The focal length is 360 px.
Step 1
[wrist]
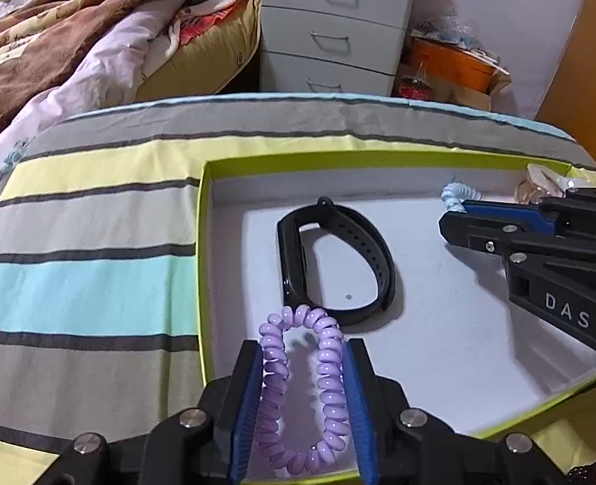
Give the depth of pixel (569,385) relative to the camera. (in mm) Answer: 139 millimeters
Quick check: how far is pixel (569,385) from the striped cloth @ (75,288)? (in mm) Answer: 271 millimeters
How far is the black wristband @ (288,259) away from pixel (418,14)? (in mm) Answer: 1294 millimeters
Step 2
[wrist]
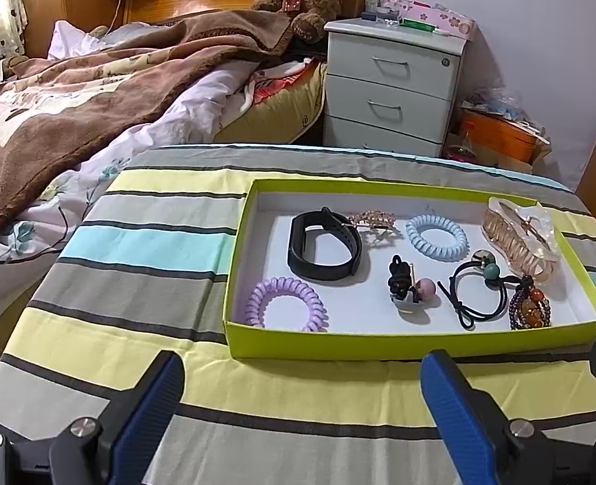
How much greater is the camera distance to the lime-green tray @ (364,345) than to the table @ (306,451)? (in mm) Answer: 26 millimeters
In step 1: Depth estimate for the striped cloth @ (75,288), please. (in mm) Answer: 159 millimeters
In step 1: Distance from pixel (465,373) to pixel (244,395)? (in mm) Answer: 111 millimeters
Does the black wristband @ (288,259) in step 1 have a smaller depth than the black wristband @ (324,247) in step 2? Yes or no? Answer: yes
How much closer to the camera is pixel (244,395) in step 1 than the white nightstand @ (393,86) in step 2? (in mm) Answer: 849 millimeters
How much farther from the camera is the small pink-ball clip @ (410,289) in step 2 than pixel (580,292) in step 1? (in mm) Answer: 141 millimeters
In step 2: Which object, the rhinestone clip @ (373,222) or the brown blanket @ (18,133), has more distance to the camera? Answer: the brown blanket
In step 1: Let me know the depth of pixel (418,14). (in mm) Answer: 1040 millimeters
